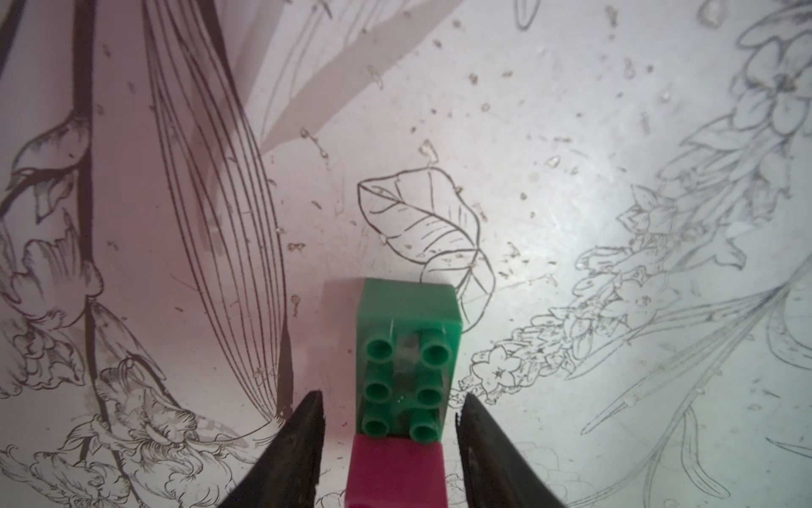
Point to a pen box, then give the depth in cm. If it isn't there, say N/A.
N/A
